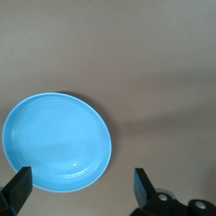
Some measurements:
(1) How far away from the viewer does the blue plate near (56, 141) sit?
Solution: approximately 32.7cm
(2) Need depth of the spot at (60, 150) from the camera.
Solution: approximately 33.2cm
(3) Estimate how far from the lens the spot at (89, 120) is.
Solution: approximately 31.4cm
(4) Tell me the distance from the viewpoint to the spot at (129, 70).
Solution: approximately 29.8cm
